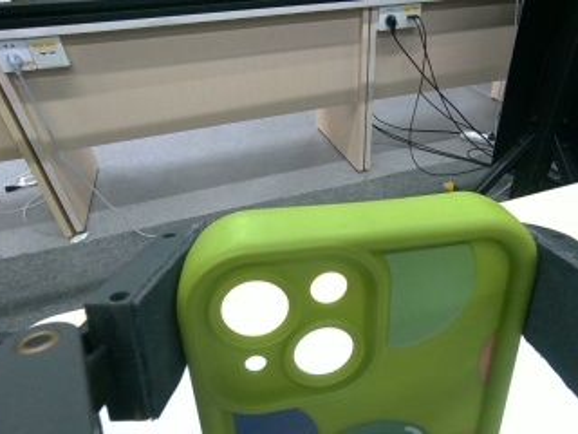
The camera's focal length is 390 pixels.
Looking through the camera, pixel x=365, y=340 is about 8.8 cm away.
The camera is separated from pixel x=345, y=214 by 8.5 cm.
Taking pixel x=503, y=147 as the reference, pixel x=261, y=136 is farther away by 87.9 cm.
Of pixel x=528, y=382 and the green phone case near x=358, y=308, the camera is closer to the green phone case near x=358, y=308.
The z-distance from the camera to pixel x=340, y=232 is 7.9 cm.
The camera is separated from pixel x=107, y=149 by 221.2 cm.
